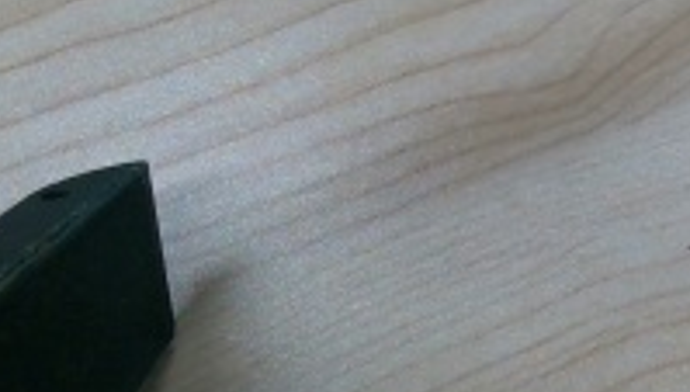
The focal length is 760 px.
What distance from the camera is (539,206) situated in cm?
13.9

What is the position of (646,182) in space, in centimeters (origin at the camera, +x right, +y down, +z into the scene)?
(5.8, -0.3, 13.7)

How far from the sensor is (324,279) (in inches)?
5.47

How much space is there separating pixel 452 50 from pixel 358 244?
1.76 inches

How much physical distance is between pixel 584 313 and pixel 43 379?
0.09m

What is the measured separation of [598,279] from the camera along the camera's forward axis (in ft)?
0.43

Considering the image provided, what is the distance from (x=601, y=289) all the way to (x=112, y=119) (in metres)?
0.10

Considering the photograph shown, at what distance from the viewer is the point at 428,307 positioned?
5.29 inches

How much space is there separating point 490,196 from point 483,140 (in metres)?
0.01

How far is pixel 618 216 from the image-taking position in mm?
136

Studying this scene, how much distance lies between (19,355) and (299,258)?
67 mm

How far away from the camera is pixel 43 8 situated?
167 millimetres

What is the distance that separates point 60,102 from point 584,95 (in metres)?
0.10

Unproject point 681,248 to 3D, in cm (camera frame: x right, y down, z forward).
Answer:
(6.2, 1.0, 13.2)

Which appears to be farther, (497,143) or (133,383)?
(497,143)

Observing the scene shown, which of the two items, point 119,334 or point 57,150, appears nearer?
point 119,334

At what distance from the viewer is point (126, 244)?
3.68 inches

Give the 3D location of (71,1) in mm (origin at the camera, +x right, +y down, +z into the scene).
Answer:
(-56, -40, 167)

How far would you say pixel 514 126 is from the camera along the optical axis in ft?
0.47

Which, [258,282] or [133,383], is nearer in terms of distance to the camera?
[133,383]

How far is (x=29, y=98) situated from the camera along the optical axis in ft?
0.52
